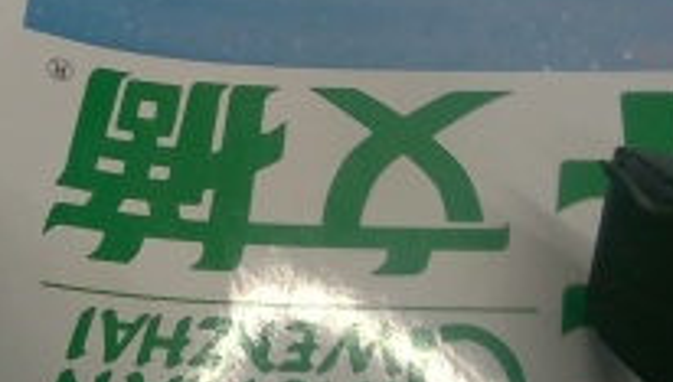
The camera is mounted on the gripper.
Q: What's the spatial distance between the spot at column 31, row 288 and the spot at column 181, row 14 (millimeters)?
A: 68 mm.
Q: Please give distance of the spot at column 481, row 17 from the spot at column 132, row 370. I need it in millimeters.
A: 91 mm.
Q: How much further away from here is the spot at column 481, row 17 than the spot at column 331, row 187 (millimeters)?
A: 27 mm.
Q: Find the distance between the spot at column 416, row 174 and the camera. I need it in millimeters.
A: 115 mm.
Q: Looking at this photo, what's the depth of the spot at column 31, row 288 (millimeters)?
A: 96 mm.
